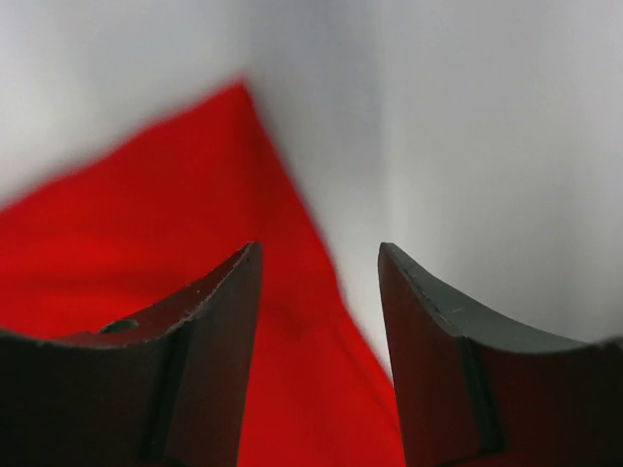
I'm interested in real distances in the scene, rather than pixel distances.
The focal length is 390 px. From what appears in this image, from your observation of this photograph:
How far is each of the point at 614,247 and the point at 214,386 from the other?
19.4 centimetres

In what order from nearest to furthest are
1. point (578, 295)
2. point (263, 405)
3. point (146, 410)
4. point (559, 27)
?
point (146, 410)
point (559, 27)
point (578, 295)
point (263, 405)

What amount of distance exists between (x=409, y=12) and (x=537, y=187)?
0.313 ft

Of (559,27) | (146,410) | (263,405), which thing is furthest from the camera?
(263,405)

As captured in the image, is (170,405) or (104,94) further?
(104,94)

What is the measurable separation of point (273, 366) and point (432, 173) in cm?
13.4

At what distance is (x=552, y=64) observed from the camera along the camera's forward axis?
16.2 cm

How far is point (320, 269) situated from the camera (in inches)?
7.88

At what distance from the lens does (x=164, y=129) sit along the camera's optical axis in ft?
0.601

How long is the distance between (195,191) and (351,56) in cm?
9.5

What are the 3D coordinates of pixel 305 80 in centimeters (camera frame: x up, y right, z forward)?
(6.7, -0.2, 17.3)

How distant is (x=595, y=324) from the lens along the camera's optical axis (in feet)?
0.642

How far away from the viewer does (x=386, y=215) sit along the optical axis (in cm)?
18.8

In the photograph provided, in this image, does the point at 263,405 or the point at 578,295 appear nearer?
the point at 578,295

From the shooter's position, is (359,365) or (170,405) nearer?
(170,405)

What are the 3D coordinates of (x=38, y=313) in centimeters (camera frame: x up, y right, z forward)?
(-4.4, -15.1, 21.7)

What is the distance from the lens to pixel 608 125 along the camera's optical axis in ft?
0.547

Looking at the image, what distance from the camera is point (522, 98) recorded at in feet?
0.547

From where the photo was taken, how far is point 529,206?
18.0cm

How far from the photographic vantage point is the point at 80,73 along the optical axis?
0.601 ft

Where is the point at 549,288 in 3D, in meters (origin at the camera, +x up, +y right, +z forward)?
(-0.028, 0.118, 0.192)

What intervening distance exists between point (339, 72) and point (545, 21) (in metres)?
0.086

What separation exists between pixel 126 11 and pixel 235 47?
5.1 centimetres
